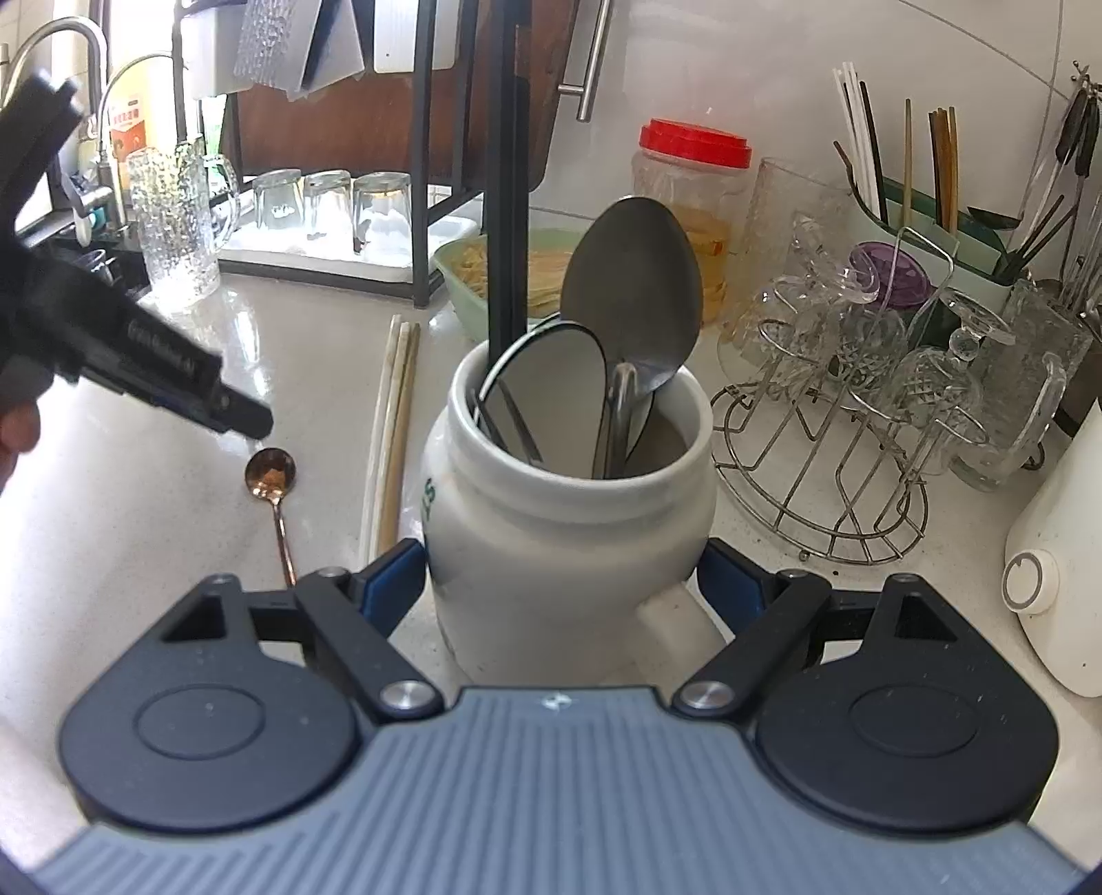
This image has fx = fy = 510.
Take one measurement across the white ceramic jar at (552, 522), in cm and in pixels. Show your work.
True span ≈ 6.3 cm
Edge pixels: (421, 506), (705, 541)
Apparent span = √((705 - 421)² + (541 - 506)²) = 286 px
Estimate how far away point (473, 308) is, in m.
0.30
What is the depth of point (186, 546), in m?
0.20
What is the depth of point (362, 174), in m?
0.43
